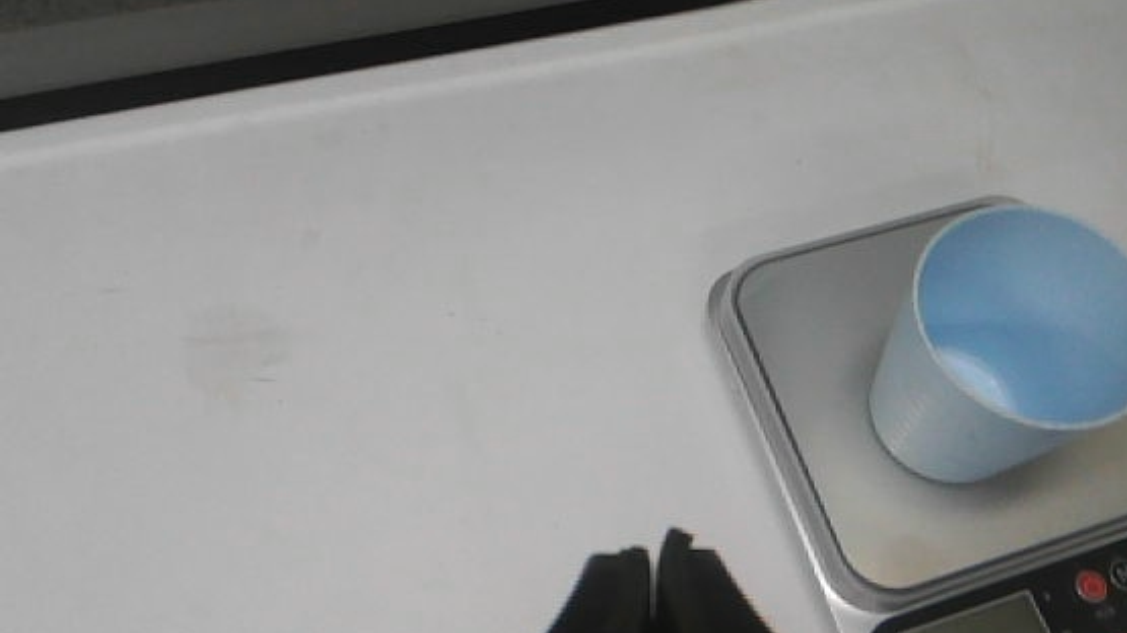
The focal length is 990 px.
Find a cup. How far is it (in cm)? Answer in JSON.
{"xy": [1026, 339], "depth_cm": 34.4}
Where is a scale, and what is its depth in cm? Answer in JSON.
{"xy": [1018, 595], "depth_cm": 36.1}
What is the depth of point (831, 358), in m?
0.378
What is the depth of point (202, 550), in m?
0.365
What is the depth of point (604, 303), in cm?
42.4
